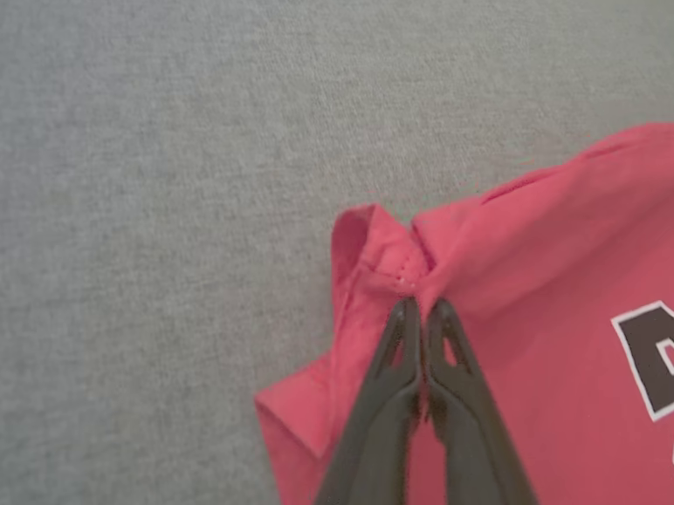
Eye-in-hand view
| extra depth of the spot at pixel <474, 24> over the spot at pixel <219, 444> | 97mm |
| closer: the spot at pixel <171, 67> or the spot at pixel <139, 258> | the spot at pixel <139, 258> |
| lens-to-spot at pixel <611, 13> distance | 263mm |
